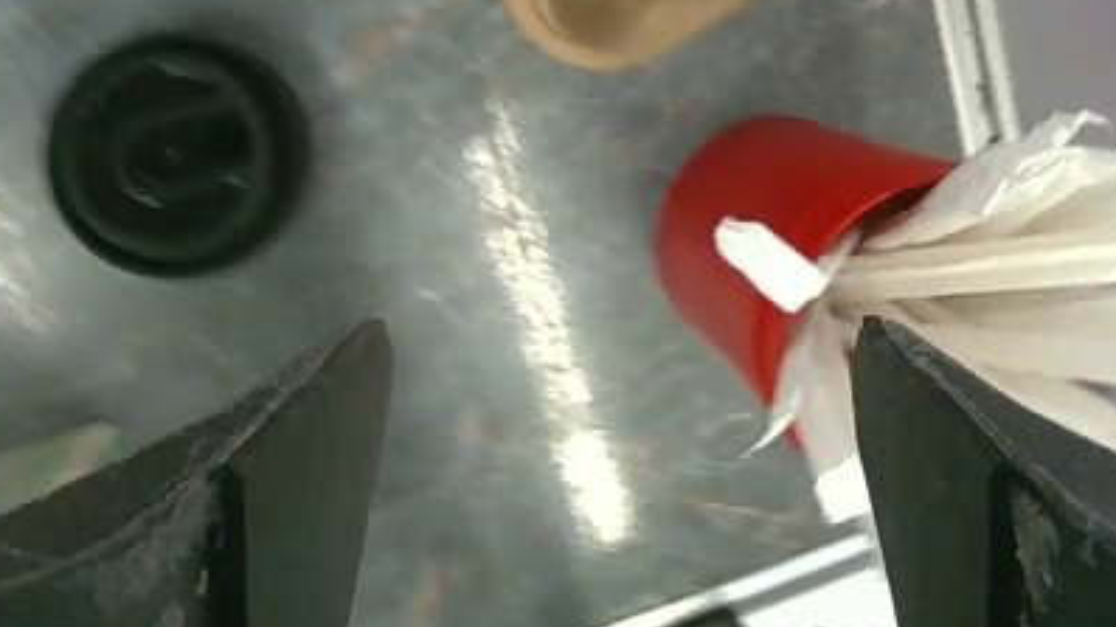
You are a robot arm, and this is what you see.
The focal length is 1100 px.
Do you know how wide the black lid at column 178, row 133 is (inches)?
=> Something like 3.3 in.
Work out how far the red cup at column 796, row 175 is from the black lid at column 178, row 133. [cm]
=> I get 21.3 cm.
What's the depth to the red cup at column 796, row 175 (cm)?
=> The red cup at column 796, row 175 sits about 36.6 cm away.
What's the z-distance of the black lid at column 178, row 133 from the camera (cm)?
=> 38.0 cm from the camera.
